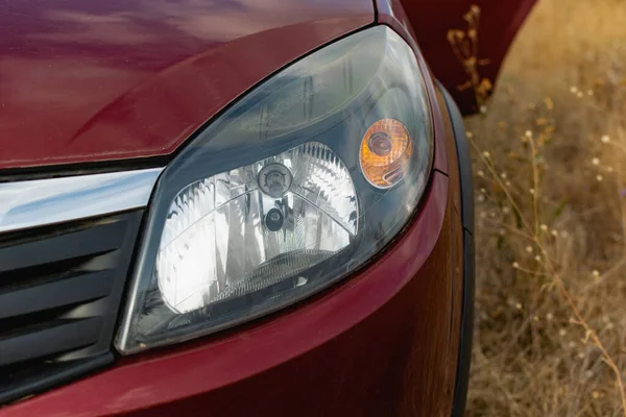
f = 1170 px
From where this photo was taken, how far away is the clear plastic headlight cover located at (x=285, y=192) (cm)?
143.5 cm
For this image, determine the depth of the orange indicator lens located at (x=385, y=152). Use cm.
149.0 cm
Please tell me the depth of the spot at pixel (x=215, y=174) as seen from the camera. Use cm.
141.4 cm
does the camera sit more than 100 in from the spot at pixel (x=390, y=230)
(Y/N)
N
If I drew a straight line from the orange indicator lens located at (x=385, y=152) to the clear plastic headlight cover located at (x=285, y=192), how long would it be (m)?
0.147 m
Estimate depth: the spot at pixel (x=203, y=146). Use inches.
55.6 in
